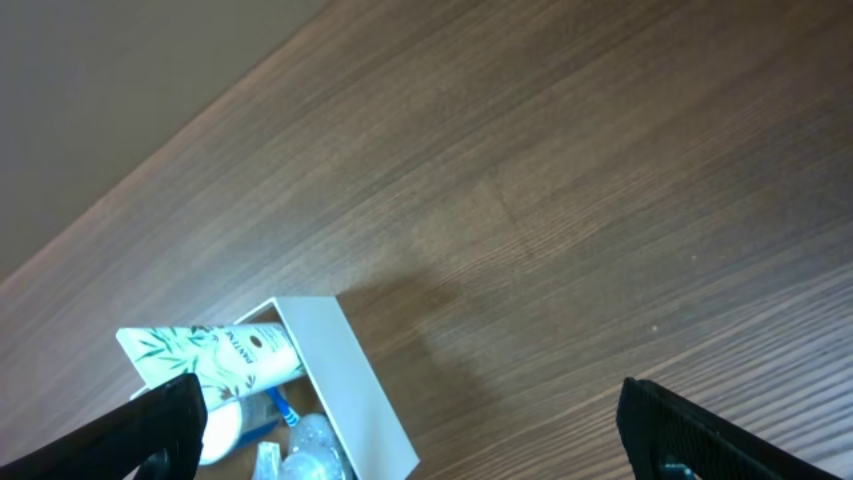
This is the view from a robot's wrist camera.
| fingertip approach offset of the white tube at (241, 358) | 17.4 cm |
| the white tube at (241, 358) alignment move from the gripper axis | left 13.1 cm, then down 13.6 cm |
